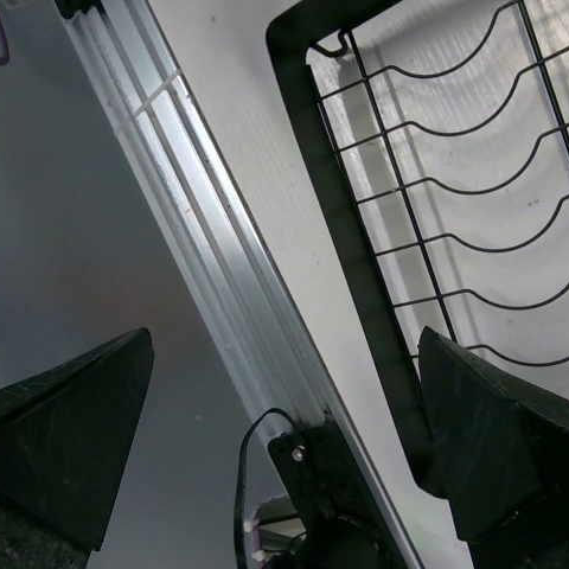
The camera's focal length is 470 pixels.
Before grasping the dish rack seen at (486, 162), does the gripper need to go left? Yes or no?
No
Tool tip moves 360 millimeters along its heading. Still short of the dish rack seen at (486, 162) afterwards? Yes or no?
No
